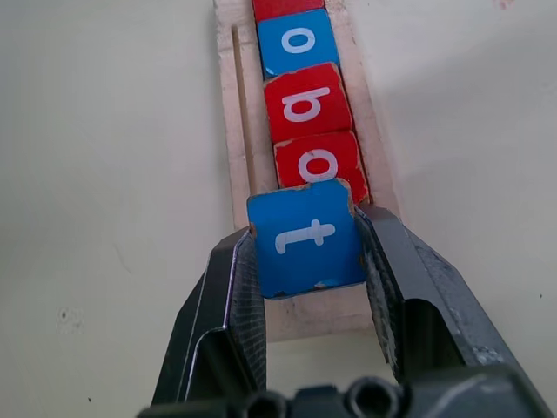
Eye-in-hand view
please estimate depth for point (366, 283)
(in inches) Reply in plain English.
From the viewpoint of this photo, point (366, 283) is 3.6 in away.
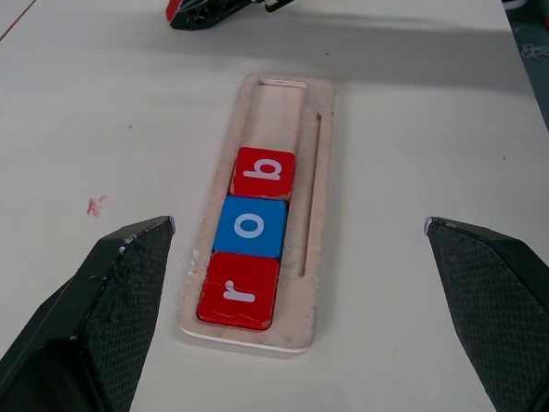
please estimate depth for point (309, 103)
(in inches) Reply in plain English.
From the viewpoint of this photo, point (309, 103) is 9.1 in away.
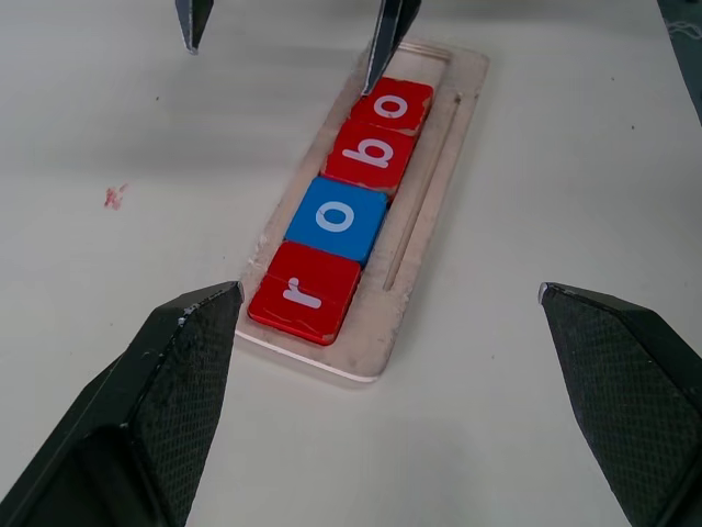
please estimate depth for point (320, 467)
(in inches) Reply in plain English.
From the viewpoint of this photo, point (320, 467) is 5.3 in away.
